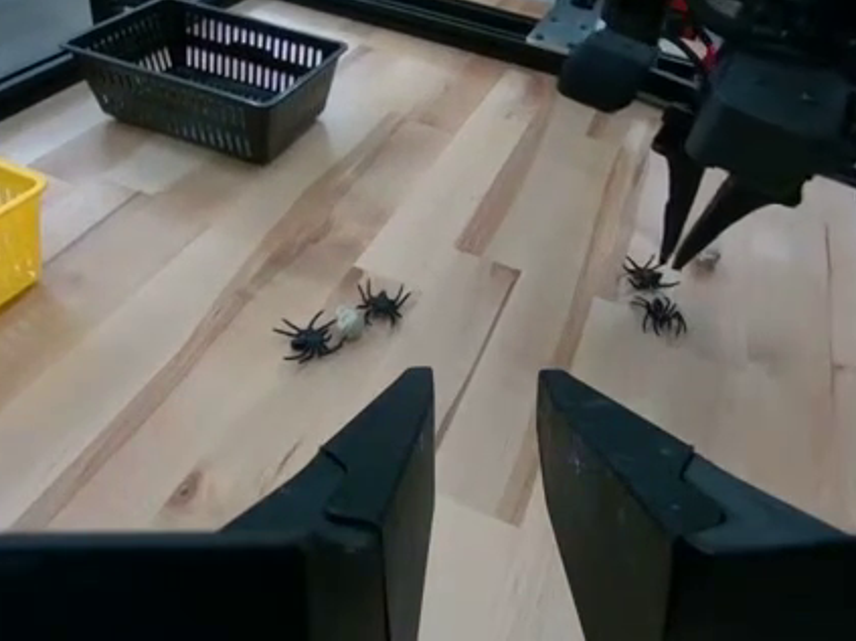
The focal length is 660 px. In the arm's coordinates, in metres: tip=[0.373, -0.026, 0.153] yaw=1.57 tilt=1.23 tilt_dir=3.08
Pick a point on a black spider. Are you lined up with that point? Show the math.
Black spider: pixel (308, 344)
Spot straight below the gripper: below the picture
Error right in the picture ~ -0.046 m
Error up in the picture ~ 0.155 m
Picture right, in the arm's axes = (cos(yaw), sin(yaw)) = (cos(1.57), sin(1.57)) = (0.001, 1.000)
Picture up, in the arm's axes = (-sin(yaw), cos(yaw)) = (-1.000, 0.001)
Move = error right * picture right + error up * picture up = -0.046 * (0.001, 1.000) + 0.155 * (-1.000, 0.001) = (-0.155, -0.046) m
Goal = tip + move = (0.373, -0.026) + (-0.155, -0.046) = (0.218, -0.072) m
Length of the move = sqrt((-0.155)**2 + (-0.046)**2) = 0.162 m
Lined up (within 0.02 m)? 0.162 >= 0.02, so no
